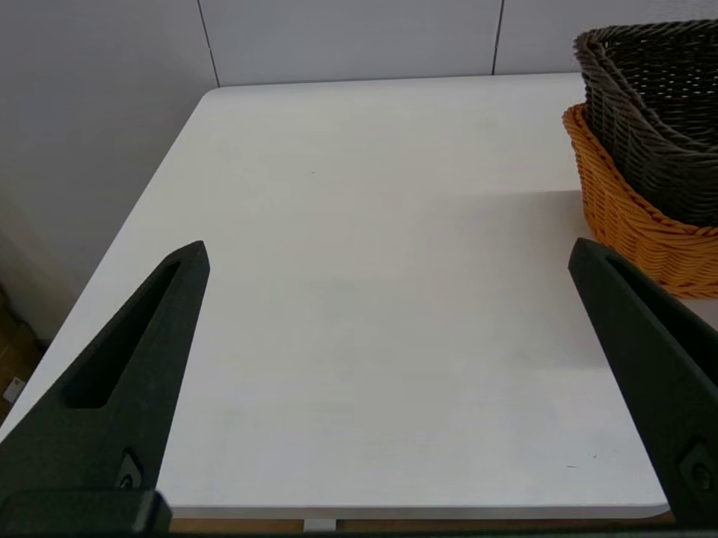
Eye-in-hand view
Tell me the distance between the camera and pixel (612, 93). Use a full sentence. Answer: The depth of pixel (612, 93) is 33.8cm.
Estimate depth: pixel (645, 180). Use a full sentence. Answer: From the viewpoint of this photo, pixel (645, 180) is 31.8cm away.
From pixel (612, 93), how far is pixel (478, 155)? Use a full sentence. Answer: The estimated distance from pixel (478, 155) to pixel (612, 93) is 20.1cm.
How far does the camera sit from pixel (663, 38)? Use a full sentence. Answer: The photo places pixel (663, 38) at a depth of 41.2cm.
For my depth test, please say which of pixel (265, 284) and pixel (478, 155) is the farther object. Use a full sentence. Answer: Checking pixel (265, 284) against pixel (478, 155), the farther from the camera turns out to be pixel (478, 155).
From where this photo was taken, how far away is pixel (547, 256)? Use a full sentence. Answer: Along the camera's viewing axis, pixel (547, 256) is 41.0cm out.
